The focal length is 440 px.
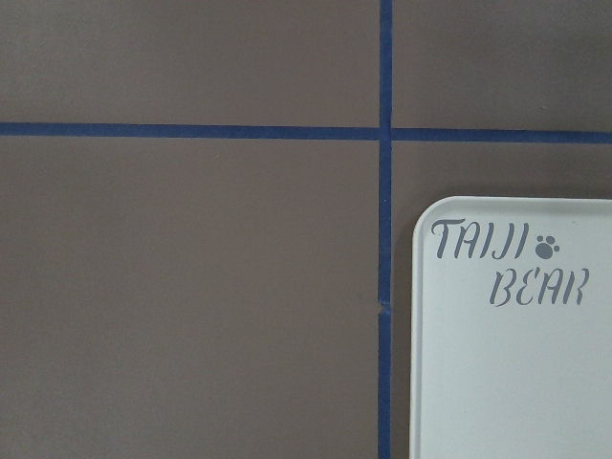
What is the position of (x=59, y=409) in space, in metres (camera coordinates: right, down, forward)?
(-0.189, 0.137, 0.340)

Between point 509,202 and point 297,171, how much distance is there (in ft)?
0.547

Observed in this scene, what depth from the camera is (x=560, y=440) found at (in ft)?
1.160

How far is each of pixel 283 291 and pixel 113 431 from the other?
0.557ft

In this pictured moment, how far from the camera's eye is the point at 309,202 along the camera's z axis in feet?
1.140

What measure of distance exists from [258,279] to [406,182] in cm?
13.9

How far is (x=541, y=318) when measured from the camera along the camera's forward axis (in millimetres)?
354

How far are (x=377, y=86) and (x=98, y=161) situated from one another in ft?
0.733

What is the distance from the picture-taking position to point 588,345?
355mm

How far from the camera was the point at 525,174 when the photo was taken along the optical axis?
35.5 centimetres

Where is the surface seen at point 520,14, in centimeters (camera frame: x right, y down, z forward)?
(17.1, -17.4, 35.4)

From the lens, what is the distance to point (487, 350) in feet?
1.154

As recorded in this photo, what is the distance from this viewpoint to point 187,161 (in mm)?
343

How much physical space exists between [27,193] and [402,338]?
0.310 metres

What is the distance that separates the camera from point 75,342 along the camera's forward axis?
341 mm

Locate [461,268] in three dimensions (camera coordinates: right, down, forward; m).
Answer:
(0.122, 0.029, 0.351)

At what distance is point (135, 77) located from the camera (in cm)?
34.1

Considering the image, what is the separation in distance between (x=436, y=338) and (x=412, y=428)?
0.239ft
